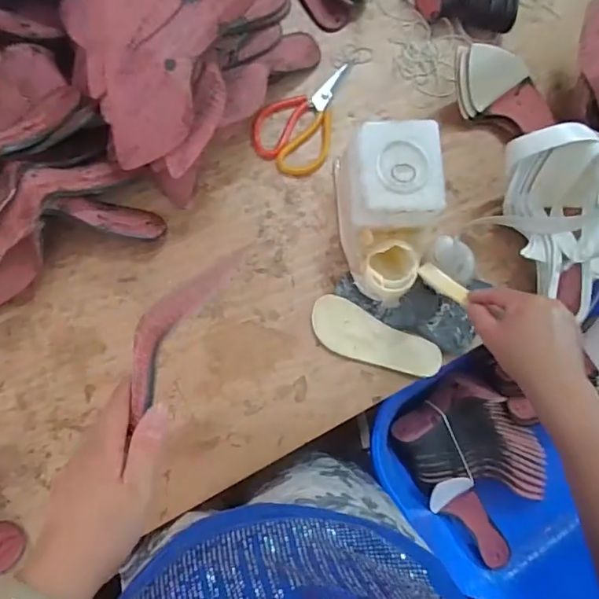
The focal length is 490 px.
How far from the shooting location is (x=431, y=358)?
0.670 meters

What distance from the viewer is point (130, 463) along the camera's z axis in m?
0.332

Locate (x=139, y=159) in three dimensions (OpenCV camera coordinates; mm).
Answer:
(-183, -160, 564)

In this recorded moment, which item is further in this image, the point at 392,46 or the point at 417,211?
the point at 392,46

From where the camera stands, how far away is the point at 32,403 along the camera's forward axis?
0.610m

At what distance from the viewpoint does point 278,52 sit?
670mm

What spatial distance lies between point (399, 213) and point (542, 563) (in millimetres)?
716

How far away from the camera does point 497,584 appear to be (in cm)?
86.6

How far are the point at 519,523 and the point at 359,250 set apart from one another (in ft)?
2.126

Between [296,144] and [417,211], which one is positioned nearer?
[417,211]

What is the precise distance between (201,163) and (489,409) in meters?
0.624

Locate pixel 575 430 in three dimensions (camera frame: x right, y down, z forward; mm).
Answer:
(224, 106, 398)

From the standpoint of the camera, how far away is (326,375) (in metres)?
0.655

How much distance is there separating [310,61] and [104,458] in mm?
589

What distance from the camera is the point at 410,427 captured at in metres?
0.839

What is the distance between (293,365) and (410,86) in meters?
0.442

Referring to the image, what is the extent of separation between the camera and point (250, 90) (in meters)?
0.609

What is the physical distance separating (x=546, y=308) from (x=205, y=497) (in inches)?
17.84

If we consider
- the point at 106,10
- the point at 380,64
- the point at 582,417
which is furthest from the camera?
the point at 380,64

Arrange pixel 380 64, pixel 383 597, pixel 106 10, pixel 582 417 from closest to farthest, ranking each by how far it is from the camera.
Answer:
1. pixel 383 597
2. pixel 582 417
3. pixel 106 10
4. pixel 380 64

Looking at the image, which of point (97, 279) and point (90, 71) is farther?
point (97, 279)

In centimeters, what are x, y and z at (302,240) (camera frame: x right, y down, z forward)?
(0.4, -8.2, 67.7)

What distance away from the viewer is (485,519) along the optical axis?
2.921 ft
